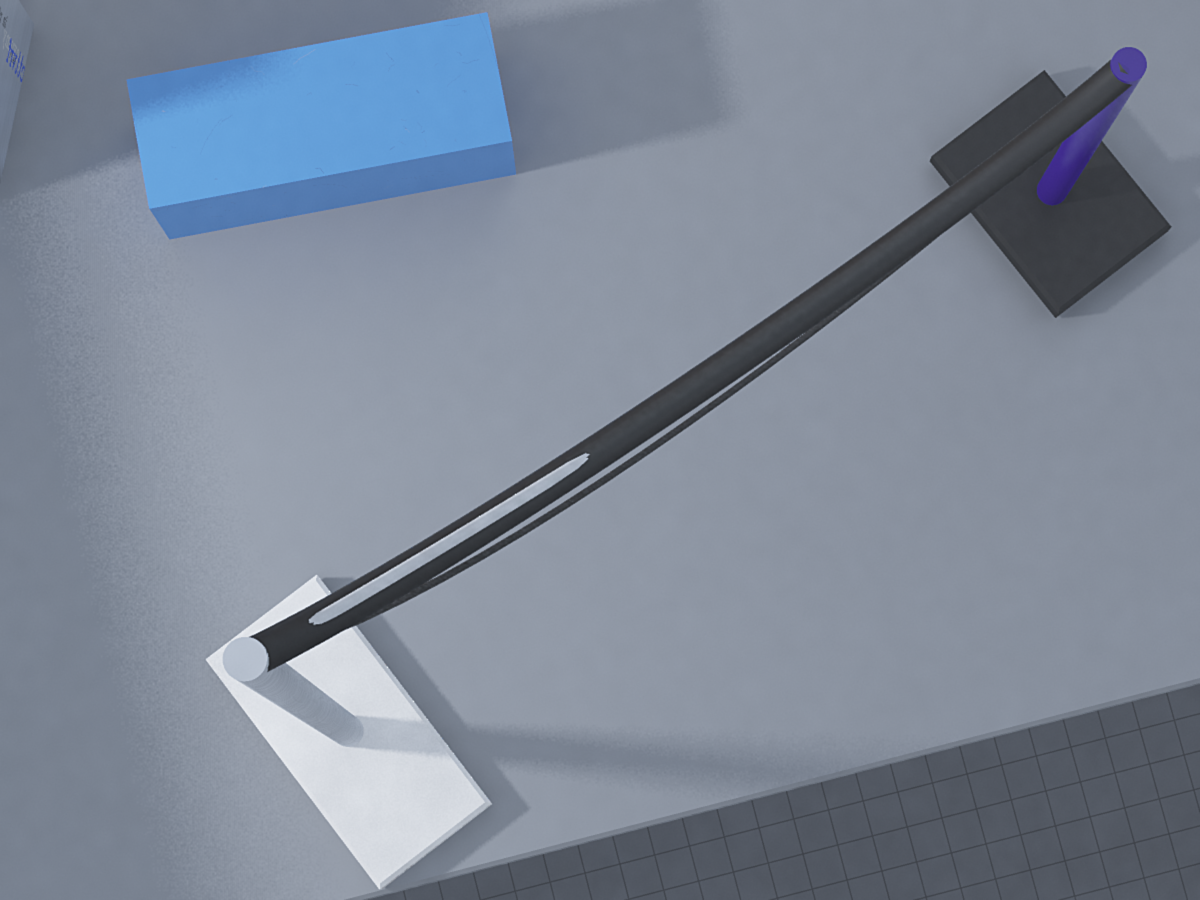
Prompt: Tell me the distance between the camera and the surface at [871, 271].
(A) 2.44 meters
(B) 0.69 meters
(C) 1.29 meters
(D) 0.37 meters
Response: (C)

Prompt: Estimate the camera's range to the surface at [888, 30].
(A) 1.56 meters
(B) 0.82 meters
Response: (A)

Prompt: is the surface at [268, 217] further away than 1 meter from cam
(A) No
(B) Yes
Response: (B)

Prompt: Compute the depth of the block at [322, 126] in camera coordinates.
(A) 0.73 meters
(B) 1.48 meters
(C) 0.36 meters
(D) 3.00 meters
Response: (B)

